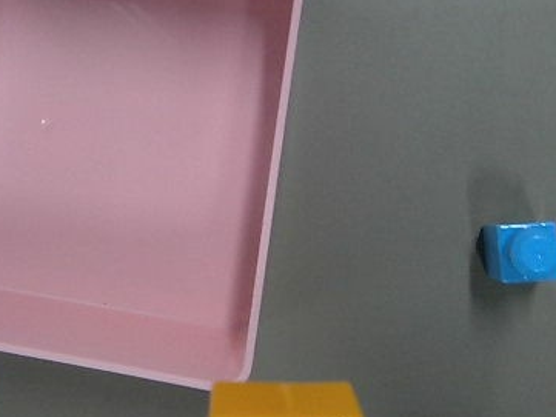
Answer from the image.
Operator: which is nearer, the surface at (296, 403) or the surface at (148, 96)
Robot: the surface at (296, 403)
Operator: what depth is the surface at (204, 37) at
Robot: 44.7 cm
Operator: Give me the depth of the surface at (262, 100).
Robot: 44.4 cm
Operator: camera to the surface at (387, 145) distance pls
Robot: 43.9 cm
Operator: Say the depth of the surface at (353, 36).
Robot: 44.2 cm
Operator: From where this photo was taken, how far away is the surface at (453, 308)?
Robot: 43.5 cm
